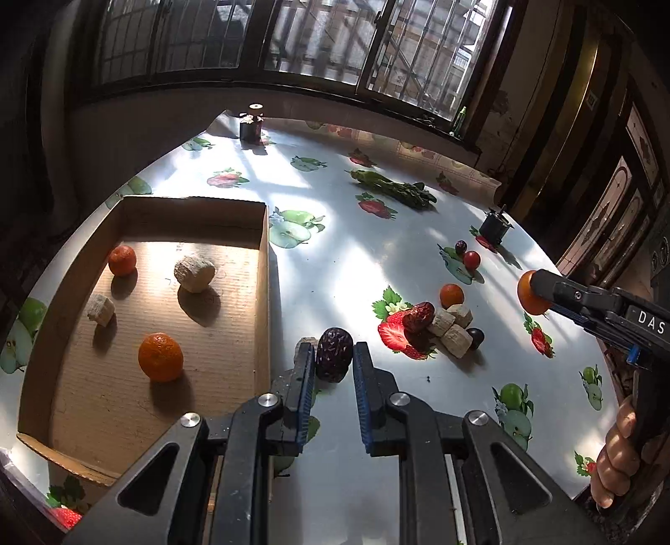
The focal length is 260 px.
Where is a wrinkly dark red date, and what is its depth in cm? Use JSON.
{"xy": [333, 354], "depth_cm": 11.5}
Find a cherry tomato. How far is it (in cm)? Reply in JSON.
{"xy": [472, 260], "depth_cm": 36.8}
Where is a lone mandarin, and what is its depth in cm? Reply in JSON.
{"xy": [451, 295], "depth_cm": 28.6}
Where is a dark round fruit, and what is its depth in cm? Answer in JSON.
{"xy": [475, 334], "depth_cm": 25.0}
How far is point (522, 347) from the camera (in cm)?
28.5
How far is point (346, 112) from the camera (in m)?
1.074
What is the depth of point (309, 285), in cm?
26.8
